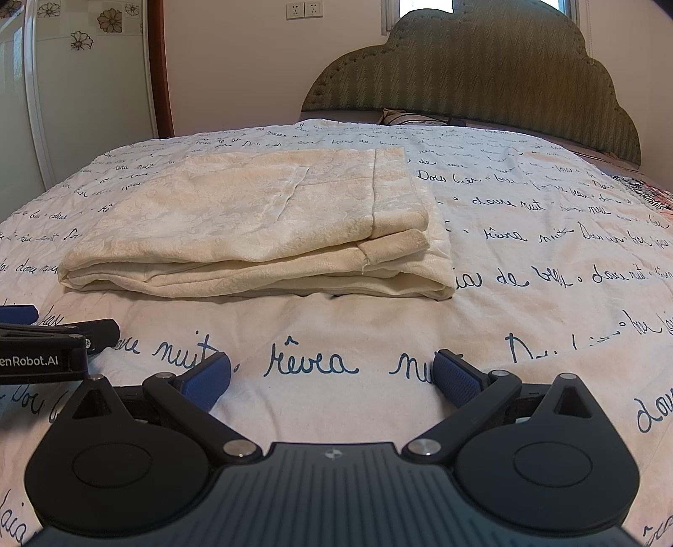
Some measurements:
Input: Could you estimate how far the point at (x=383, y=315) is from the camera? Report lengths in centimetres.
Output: 16.4 centimeters
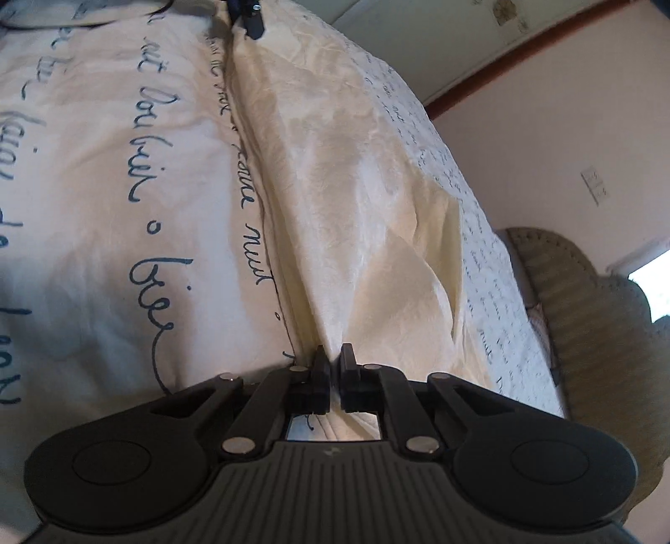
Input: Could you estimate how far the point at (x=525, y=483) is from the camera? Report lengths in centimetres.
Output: 4.0 centimeters
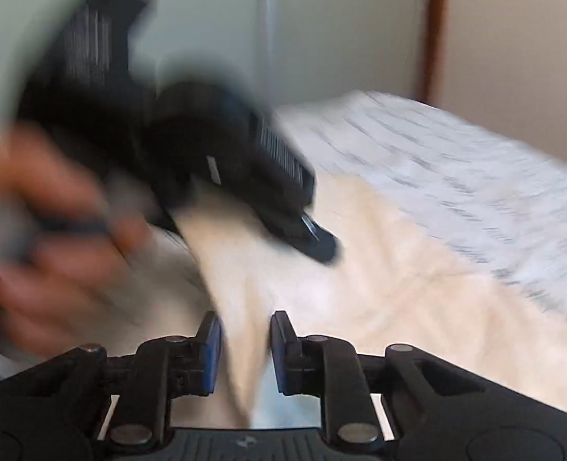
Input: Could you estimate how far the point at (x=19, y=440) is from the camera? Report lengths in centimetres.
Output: 4.5 centimeters
